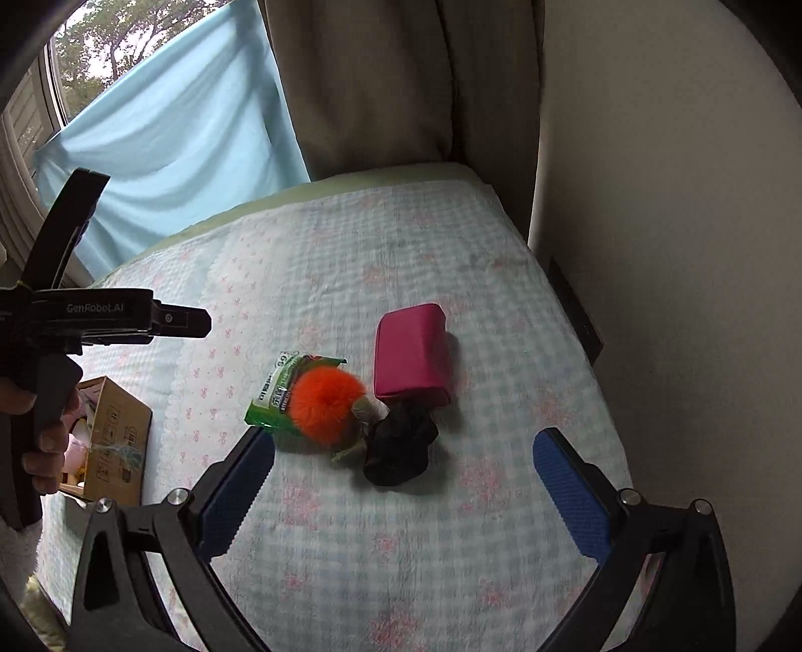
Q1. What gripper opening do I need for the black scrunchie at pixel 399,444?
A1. Roughly 5.3 cm.

